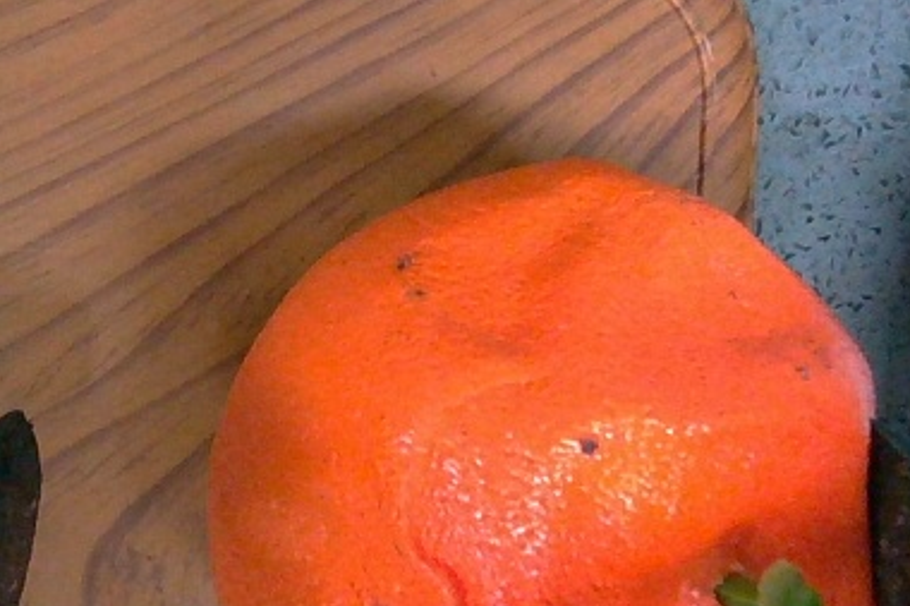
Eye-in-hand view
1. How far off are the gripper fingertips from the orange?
0.018 m
